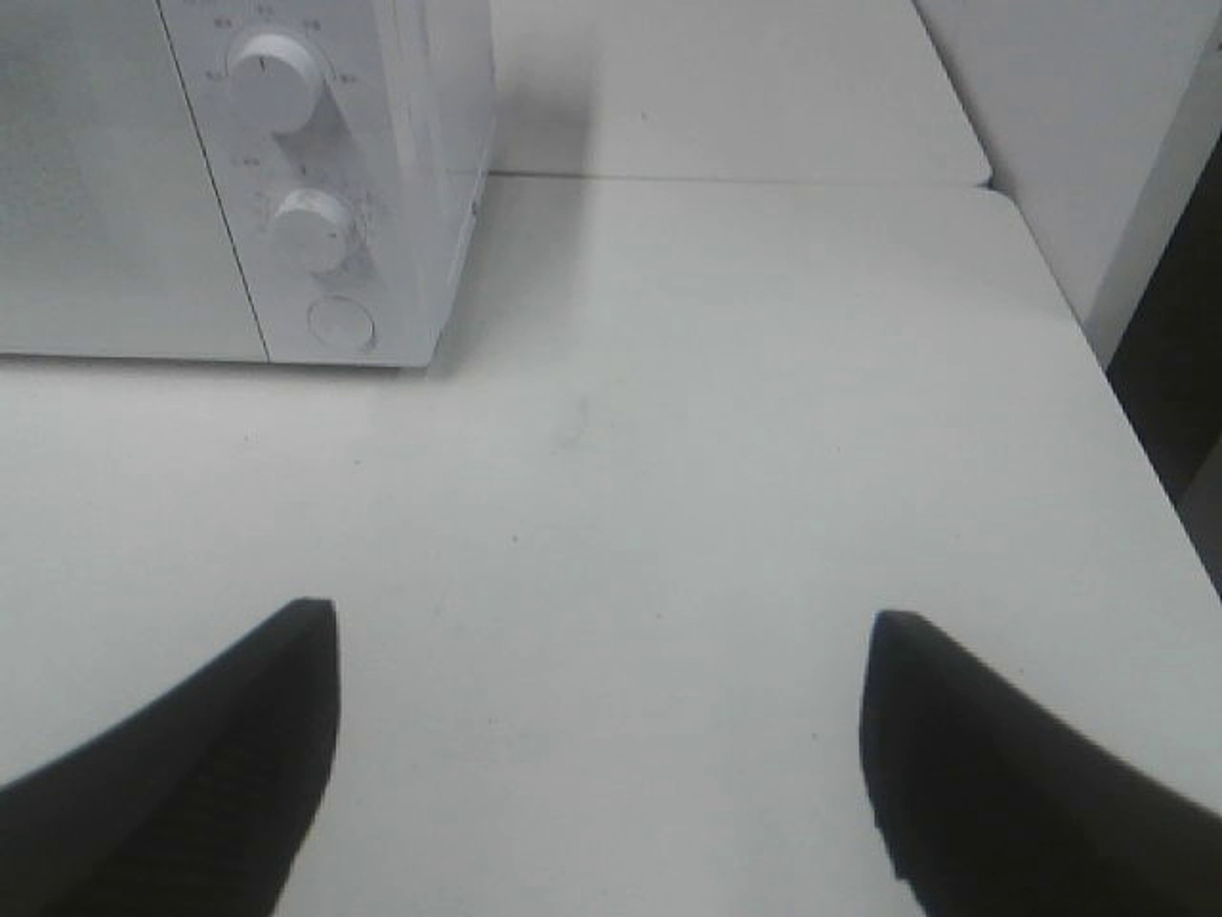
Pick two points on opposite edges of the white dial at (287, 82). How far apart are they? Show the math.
Physical size ≈ 4.0 cm
Edge pixels: (230, 82), (325, 82)
Apparent size = 325 − 230 = 95 px
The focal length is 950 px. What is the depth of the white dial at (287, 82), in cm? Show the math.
Distance = focal length × physical size / apparent size = 950 × 4.0 / 95 = 40.0 cm
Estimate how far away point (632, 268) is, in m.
0.64
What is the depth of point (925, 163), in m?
0.73
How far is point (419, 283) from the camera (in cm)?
50.6
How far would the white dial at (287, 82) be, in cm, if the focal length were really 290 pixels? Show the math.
Distance = focal length × physical size / apparent size = 290 × 4.0 / 95 = 12.2 cm
